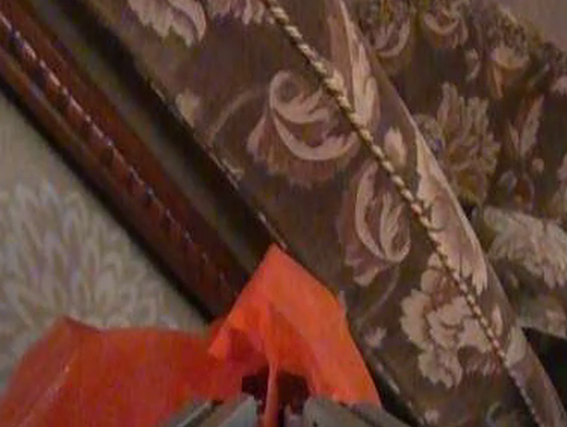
the depth at the spot at (566, 105) (cm)? Reply in plain English.
Around 145.0 cm.
the depth at the spot at (437, 71) (cm)? Reply in plain English.
Around 128.5 cm.
the depth at the spot at (289, 380) (cm)? Reply in plain English.
Around 18.8 cm.
the depth at the spot at (210, 265) (cm)? Reply in plain English.
Around 81.1 cm.
the depth at the spot at (543, 155) (cm)? Reply in plain English.
Around 147.6 cm.
the depth at the spot at (2, 168) (cm)? Reply in plain English.
Around 68.6 cm.
What's the camera's distance to the spot at (380, 303) (cm)? Reply in plain English.
Its depth is about 75.1 cm.
